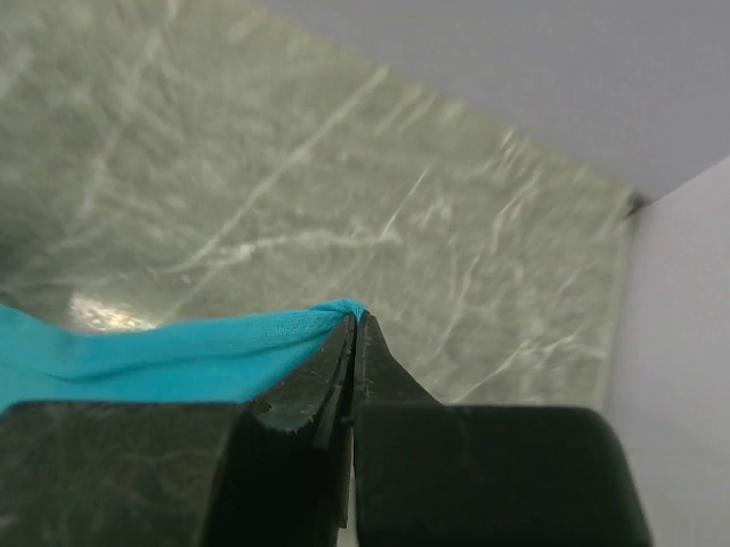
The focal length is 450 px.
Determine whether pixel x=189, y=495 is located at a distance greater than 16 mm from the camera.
yes

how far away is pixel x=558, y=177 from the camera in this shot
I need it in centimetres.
about 51.8 cm

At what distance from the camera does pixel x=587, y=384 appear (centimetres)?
about 43.9 cm

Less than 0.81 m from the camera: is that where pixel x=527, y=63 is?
yes

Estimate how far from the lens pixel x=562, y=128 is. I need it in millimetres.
about 502 mm

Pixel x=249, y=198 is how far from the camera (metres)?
about 0.425 m

